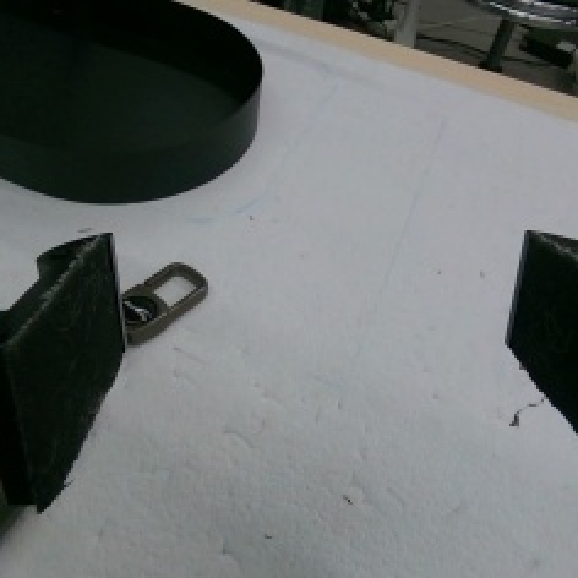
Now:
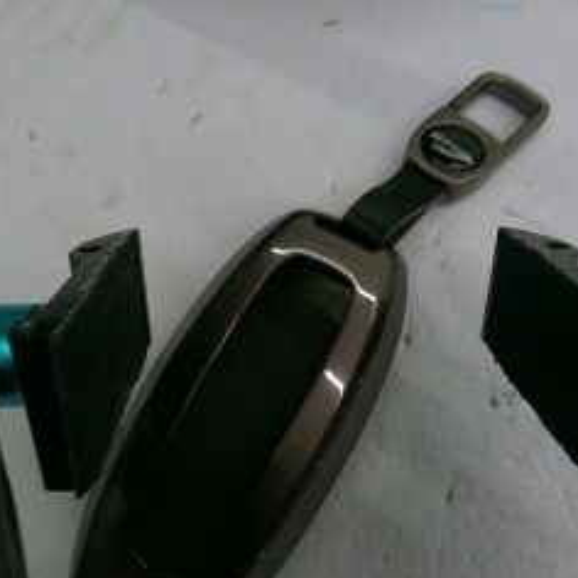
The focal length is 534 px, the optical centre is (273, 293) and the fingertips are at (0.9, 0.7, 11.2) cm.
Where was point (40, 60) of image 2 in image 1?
out of view
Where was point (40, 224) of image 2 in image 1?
out of view
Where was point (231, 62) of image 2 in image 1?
[11, 255]
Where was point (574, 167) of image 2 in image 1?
[224, 320]
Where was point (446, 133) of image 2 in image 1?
[136, 301]
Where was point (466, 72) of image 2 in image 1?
[166, 261]
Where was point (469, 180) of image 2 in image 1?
[142, 330]
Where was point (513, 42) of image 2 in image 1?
[202, 243]
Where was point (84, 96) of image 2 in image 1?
out of view
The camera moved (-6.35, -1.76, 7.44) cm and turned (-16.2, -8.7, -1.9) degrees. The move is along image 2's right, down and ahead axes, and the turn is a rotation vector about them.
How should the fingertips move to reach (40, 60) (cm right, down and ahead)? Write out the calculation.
Same point in image 1: out of view, so can't triangulate
Depth ≈ 15.3 cm
Right of the camera = (x - centre x) * depth / focal length = (40 - 273) * 15.3 / 534 = -6.7 cm
Down from the camera = (y - centre y) * depth / focal length = (60 - 293) * 15.3 / 534 = -6.7 cm
From the fingertips = (right, down, depth) - fingertips = (-6.7, -6.7, 15.3) - (0.9, 0.7, 11.2) = (-7.6, -7.4, 4.1) cm
Would closing now pinch that exact spot? no
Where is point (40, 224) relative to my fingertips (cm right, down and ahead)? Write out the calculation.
Same point in image 1: out of view, so can't triangulate
Depth ≈ 13.2 cm
Right of the camera = (x - centre x) * depth / focal length = (40 - 273) * 13.2 / 534 = -5.8 cm
Down from the camera = (y - centre y) * depth / focal length = (224 - 293) * 13.2 / 534 = -1.7 cm
From the fingertips = (right, down, depth) - fingertips = (-5.8, -1.7, 13.2) - (0.9, 0.7, 11.2) = (-6.7, -2.4, 2.0) cm
Would closing now pinch that exact spot? no
